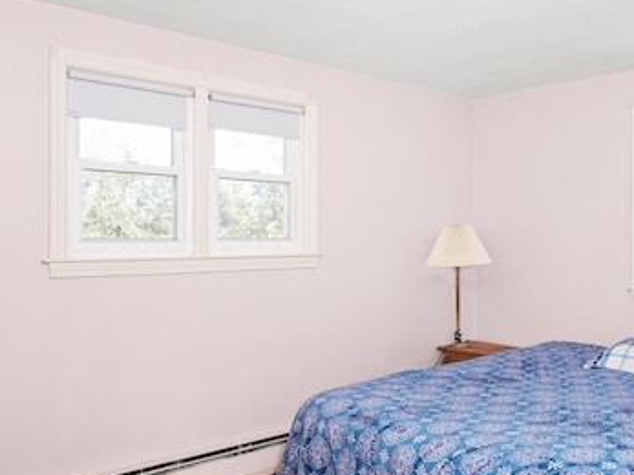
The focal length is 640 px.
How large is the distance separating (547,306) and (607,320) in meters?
0.45

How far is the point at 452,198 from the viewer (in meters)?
4.66

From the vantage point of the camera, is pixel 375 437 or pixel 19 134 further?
pixel 19 134

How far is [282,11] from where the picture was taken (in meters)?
3.00

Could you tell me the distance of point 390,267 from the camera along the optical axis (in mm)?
4327

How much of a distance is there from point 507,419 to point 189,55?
2.39 m

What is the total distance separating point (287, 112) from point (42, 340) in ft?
5.83

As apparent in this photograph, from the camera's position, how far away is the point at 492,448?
215 centimetres

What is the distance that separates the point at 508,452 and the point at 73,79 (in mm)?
2515

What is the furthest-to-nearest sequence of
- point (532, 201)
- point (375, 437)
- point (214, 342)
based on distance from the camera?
point (532, 201), point (214, 342), point (375, 437)

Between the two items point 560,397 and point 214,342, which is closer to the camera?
point 560,397

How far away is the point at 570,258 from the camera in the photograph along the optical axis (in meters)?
4.11

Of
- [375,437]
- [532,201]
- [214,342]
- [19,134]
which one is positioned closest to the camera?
[375,437]

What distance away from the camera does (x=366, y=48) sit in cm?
355

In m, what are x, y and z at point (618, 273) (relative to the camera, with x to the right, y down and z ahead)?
(1.89, 0.22, 3.84)

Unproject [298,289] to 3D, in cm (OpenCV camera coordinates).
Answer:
(-9, 31, 388)

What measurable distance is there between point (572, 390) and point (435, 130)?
7.46 feet

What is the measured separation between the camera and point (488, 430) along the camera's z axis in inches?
91.3

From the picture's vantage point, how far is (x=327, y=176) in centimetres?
400

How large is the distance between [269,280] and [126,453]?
113 centimetres

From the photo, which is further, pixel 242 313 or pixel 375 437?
pixel 242 313

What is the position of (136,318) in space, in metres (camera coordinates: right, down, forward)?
(-0.87, 0.39, 3.31)

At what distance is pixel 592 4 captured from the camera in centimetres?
272
